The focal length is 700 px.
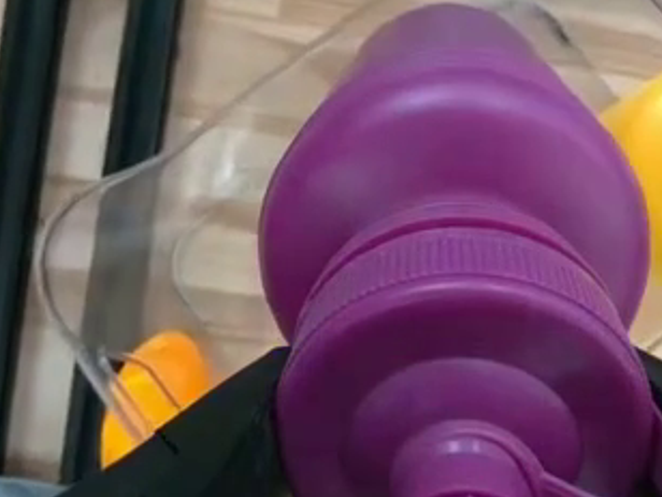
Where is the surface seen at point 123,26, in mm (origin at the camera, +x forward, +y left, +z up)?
(348, 100, 108)

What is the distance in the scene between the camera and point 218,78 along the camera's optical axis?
1.136 feet

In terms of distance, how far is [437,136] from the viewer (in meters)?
0.108

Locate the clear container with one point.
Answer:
(218, 196)

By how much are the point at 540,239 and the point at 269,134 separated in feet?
0.859

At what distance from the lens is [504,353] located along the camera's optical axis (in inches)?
3.01

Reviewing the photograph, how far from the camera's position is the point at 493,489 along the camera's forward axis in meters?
0.067

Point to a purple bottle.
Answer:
(454, 373)

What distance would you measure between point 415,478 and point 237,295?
10.94 inches

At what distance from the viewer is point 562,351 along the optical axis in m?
0.076

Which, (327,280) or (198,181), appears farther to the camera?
(198,181)

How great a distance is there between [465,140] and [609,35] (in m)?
0.269

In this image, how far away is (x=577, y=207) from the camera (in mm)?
108

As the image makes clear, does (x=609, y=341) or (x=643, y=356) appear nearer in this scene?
(x=609, y=341)

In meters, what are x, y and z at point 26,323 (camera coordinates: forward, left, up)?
(0.351, 0.146, -0.036)

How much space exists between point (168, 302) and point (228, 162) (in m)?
0.074

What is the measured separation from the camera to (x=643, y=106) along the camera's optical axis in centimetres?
20.5

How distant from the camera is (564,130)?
10.8 centimetres

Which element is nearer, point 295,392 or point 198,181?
point 295,392
